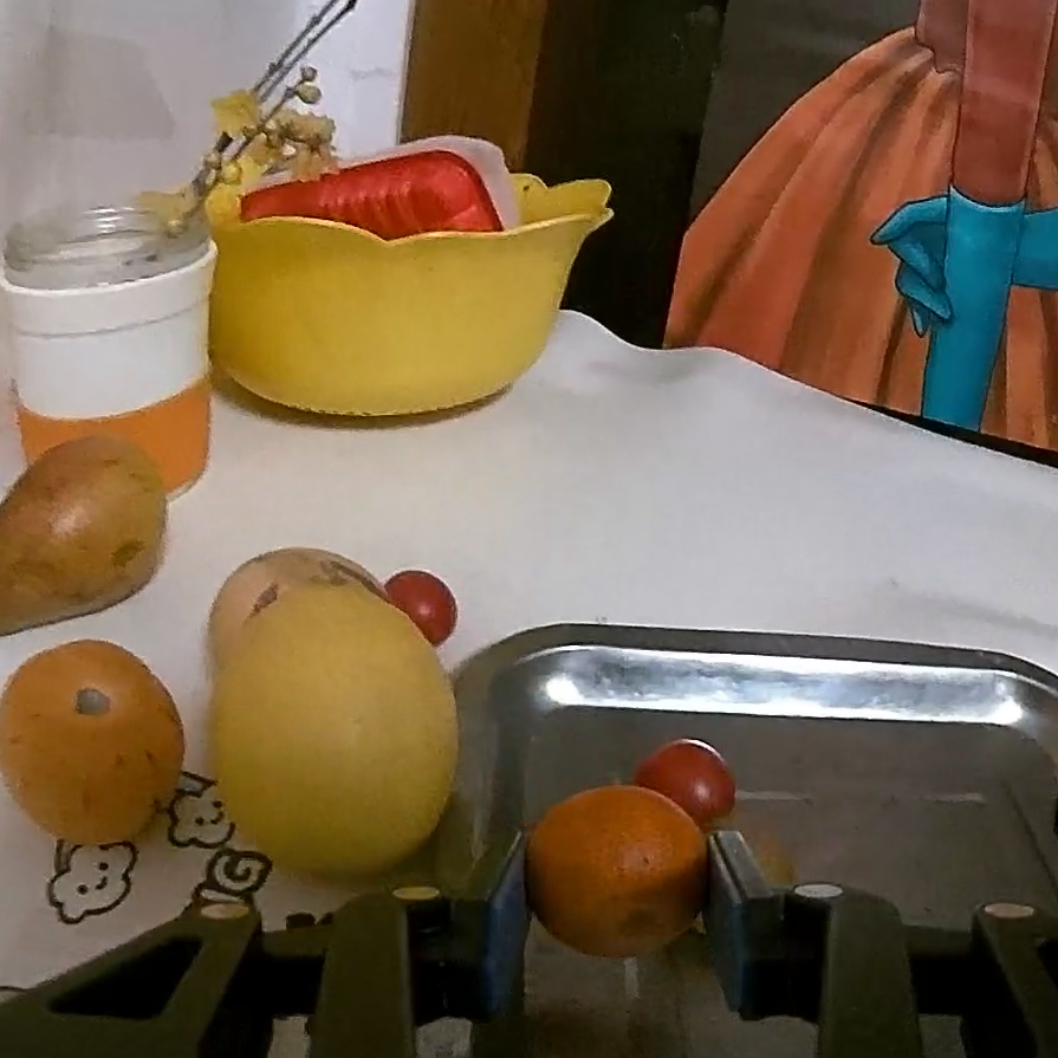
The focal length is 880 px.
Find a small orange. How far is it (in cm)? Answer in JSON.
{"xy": [617, 871], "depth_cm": 13.9}
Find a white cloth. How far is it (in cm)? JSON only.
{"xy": [726, 511], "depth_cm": 36.1}
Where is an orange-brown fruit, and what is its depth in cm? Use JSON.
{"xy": [84, 755], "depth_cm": 16.2}
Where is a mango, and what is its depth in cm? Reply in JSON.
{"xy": [66, 531], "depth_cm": 21.8}
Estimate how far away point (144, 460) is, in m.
0.240
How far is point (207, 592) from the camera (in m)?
0.264
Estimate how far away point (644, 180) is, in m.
0.652
